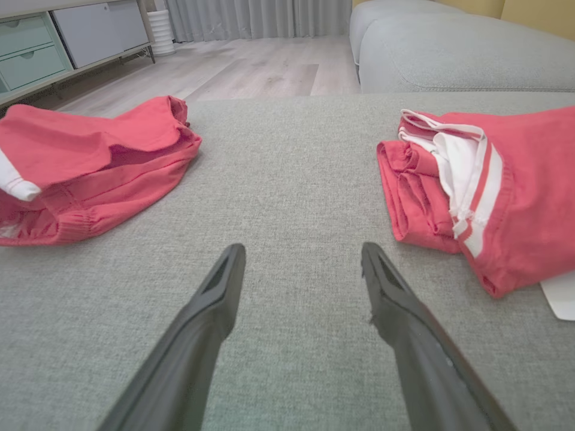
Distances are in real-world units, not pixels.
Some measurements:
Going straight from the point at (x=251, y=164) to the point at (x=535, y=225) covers 19.6 cm.
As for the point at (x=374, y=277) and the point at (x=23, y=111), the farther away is the point at (x=23, y=111).
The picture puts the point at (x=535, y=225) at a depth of 13.3 cm.
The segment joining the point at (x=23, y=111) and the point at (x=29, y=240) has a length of 10.6 cm.
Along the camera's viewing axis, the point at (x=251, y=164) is 25.0 cm out.
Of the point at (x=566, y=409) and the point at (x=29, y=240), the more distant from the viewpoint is the point at (x=29, y=240).
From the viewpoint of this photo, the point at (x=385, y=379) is 12.0 cm away.
